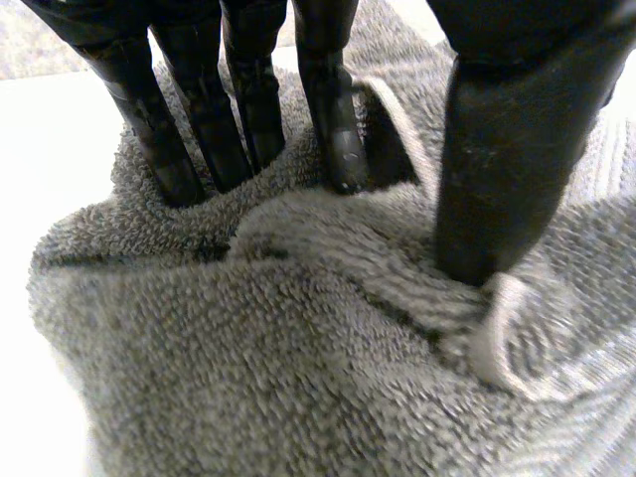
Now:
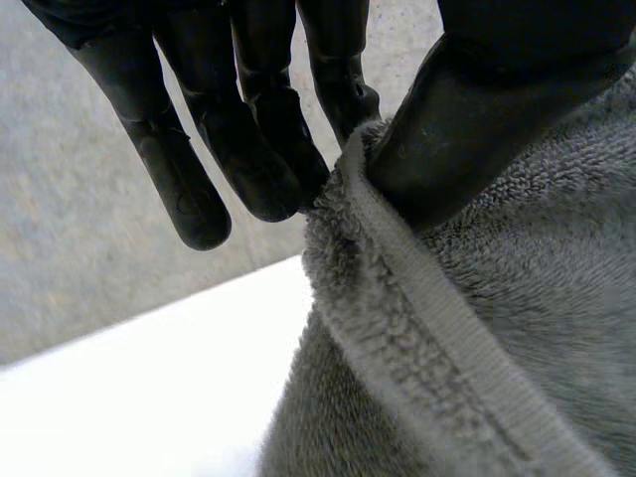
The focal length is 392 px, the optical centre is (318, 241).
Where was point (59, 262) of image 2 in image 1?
out of view
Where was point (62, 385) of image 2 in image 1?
[18, 105]
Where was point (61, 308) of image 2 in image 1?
[20, 36]
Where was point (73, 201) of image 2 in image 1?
out of view
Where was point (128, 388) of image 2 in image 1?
[83, 115]
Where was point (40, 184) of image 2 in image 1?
out of view
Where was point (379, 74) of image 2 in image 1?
out of view
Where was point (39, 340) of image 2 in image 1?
out of view
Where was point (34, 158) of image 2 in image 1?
out of view
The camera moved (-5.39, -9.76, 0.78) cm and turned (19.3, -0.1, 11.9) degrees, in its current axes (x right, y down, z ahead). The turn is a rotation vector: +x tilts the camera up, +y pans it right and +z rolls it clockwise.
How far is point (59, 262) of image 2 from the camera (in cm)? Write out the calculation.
Same point in image 1: out of view, so can't triangulate
Depth ≈ 53.3 cm
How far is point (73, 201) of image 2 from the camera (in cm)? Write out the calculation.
Same point in image 1: out of view, so can't triangulate
Depth ≈ 52.8 cm
